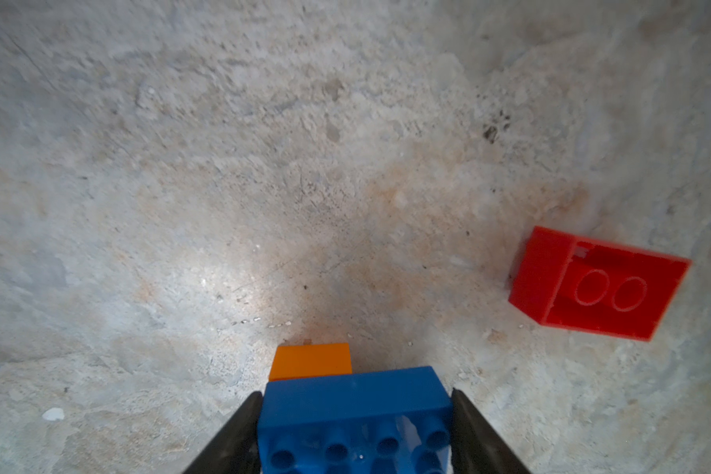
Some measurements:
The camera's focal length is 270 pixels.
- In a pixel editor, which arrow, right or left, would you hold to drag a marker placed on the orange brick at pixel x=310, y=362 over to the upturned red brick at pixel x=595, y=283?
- Right
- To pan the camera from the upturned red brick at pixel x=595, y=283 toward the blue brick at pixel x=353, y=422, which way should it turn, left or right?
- Left
